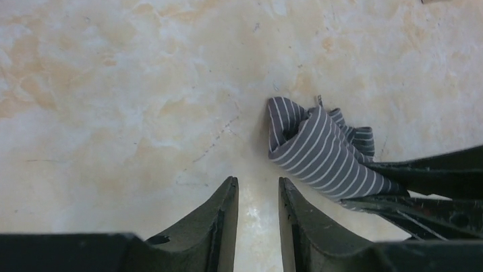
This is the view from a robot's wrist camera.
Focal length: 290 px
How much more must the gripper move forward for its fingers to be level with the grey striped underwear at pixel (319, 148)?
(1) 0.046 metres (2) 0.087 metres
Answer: (1) 0.046 metres
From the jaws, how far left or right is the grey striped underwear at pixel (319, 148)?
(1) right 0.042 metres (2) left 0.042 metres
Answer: (1) right 0.042 metres
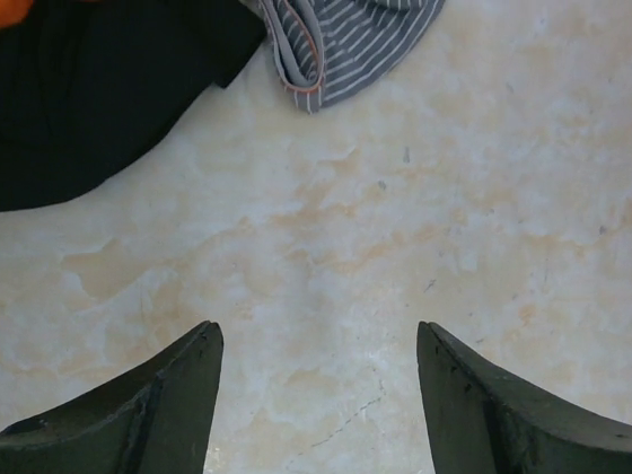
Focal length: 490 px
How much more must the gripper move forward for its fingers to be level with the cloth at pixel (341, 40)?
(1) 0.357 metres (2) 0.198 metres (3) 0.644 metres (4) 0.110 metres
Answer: (2) 0.198 metres
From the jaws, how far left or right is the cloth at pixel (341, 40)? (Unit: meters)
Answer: right 0.013 metres
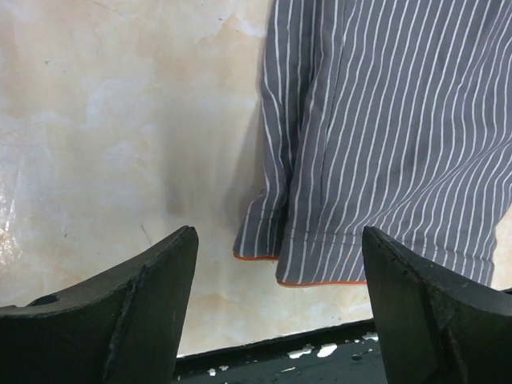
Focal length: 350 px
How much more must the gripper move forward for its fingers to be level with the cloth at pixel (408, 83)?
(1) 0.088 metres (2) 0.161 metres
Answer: (1) 0.088 metres
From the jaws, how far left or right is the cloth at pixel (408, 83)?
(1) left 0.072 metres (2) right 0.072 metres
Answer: (2) right 0.072 metres
